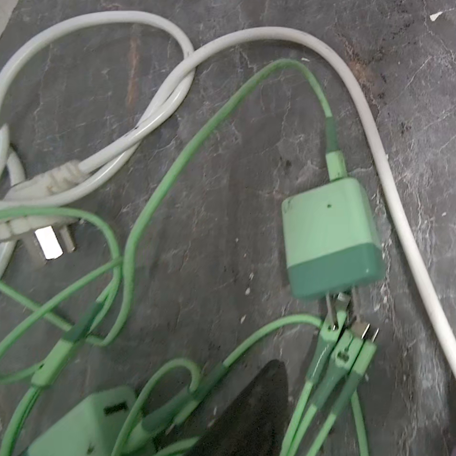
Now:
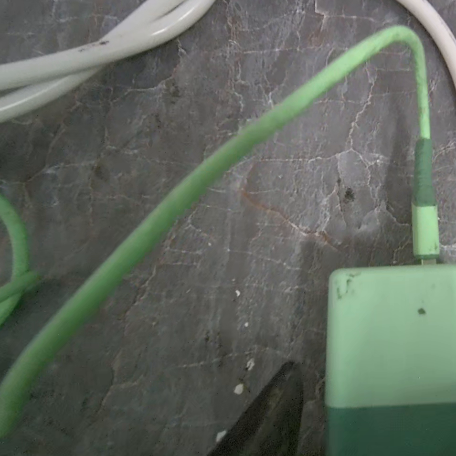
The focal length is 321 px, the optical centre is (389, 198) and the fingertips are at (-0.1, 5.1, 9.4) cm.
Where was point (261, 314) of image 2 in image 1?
[252, 246]
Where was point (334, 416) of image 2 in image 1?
[291, 271]
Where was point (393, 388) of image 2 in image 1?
[320, 247]
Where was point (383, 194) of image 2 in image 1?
[308, 156]
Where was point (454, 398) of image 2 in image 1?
[353, 243]
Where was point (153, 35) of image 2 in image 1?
[161, 115]
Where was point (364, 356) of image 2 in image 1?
[301, 236]
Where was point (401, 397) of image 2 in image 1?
[324, 250]
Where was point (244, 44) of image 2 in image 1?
[212, 101]
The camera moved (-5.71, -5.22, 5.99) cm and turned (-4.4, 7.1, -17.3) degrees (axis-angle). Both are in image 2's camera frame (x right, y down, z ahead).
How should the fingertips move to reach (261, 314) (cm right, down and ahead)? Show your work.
Match in image 1: (252, 246)
Lens distortion: small
Corrected for the turn = (252, 246) rotated by (4.4, -7.1, 17.3) degrees = (198, 172)
Shift in y = 172 - 314 = -142 px
Pixels from centre = 172 - 198 = -26 px
Depth = (focal length * move down - pixels from centre * move ahead) / shift = (321 * (-5.22) - (-26) * 5.99) / (-142) = (-1675.62 - (-155.74)) / (-142) = -1519.88 / (-142) = 10.7 cm
Right of the camera ~ -4.3 cm
Down from the camera ~ 3.6 cm
Offset = (right, down, depth) - fingertips = (-4.3, 3.6, 10.7) - (-0.1, 5.1, 9.4) = (-4.2, -1.5, 1.3) cm
Is that point where the fingertips would close? no
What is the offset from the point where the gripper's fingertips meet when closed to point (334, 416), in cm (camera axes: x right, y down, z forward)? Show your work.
Match in image 1: (291, 271)
Lens distortion: small
Corrected for the turn = (291, 271) rotated by (4.4, -7.1, 17.3) degrees = (233, 209)
Shift in y = 209 - 416 = -207 px
Pixels from centre = 209 - 198 = 11 px
Depth = (focal length * move down - pixels from centre * move ahead) / shift = (321 * (-5.22) - 11 * 5.99) / (-207) = (-1675.62 - 65.89) / (-207) = -1741.51 / (-207) = 8.4 cm
Right of the camera ~ -1.5 cm
Down from the camera ~ 5.4 cm
Offset = (right, down, depth) - fingertips = (-1.5, 5.4, 8.4) - (-0.1, 5.1, 9.4) = (-1.4, 0.3, -1.0) cm
Is that point where the fingertips would close? yes
